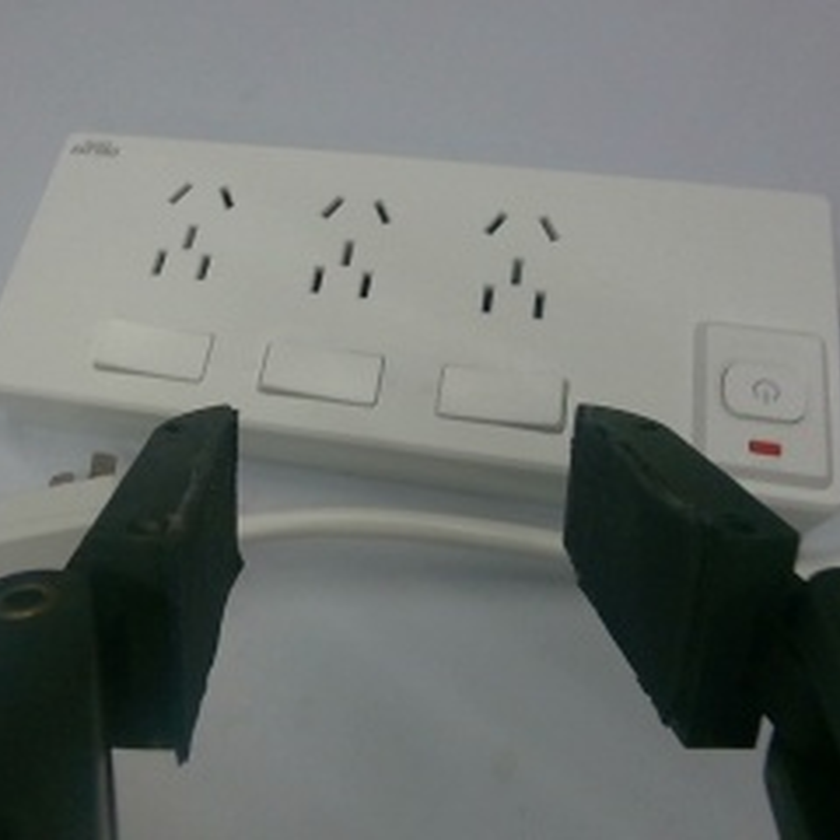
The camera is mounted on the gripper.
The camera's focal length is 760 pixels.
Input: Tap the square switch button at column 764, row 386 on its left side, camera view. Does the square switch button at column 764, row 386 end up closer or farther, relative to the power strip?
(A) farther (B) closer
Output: A
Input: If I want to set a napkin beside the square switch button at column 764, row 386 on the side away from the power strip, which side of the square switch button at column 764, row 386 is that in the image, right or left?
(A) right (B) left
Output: A
